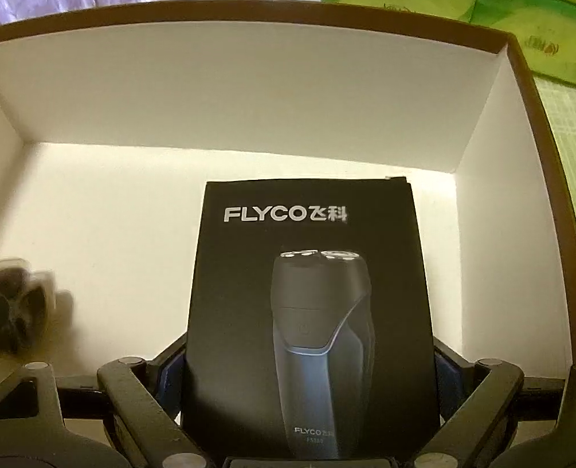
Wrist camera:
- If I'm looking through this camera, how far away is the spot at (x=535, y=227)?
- 0.148 metres
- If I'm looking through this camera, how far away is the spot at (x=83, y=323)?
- 0.231 metres
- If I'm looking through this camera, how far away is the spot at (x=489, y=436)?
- 0.062 metres
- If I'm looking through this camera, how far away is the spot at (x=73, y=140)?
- 0.296 metres
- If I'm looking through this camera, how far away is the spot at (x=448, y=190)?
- 0.267 metres
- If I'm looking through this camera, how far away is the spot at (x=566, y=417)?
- 0.060 metres
